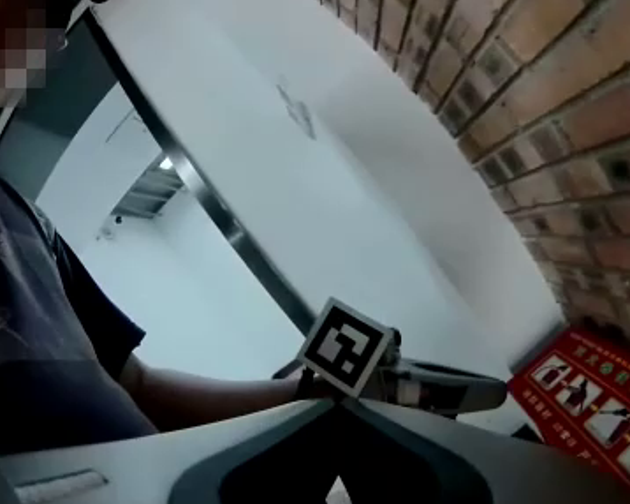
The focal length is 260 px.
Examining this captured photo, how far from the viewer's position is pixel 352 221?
67.3cm

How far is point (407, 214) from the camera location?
0.539m

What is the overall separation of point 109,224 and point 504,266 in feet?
13.442

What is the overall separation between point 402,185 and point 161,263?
3843mm

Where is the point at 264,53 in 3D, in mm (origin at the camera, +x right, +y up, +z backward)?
(-133, 492, -584)

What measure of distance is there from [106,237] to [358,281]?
352.6 cm

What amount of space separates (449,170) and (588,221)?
0.906ft

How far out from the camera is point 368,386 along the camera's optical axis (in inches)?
7.79

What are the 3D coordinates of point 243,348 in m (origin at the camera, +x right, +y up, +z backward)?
(-1.071, -1.405, -3.760)

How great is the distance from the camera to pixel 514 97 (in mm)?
263

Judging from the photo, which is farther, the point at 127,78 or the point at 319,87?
the point at 127,78

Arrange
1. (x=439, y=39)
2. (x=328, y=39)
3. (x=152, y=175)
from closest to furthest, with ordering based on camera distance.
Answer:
(x=439, y=39) < (x=328, y=39) < (x=152, y=175)

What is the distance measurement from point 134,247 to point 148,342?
1461 mm

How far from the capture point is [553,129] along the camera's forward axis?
23.6 cm

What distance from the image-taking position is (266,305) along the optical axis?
3788 millimetres

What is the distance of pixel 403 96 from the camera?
481 mm

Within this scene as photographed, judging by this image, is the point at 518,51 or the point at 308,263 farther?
the point at 308,263

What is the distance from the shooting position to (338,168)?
26.33 inches

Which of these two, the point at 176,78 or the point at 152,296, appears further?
the point at 152,296

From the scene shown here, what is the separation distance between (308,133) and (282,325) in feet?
11.154

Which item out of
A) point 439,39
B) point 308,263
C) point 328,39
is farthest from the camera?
point 308,263

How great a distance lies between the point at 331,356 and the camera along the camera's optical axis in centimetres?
21.1

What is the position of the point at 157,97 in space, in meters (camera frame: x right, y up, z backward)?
(-0.514, 0.498, -0.747)
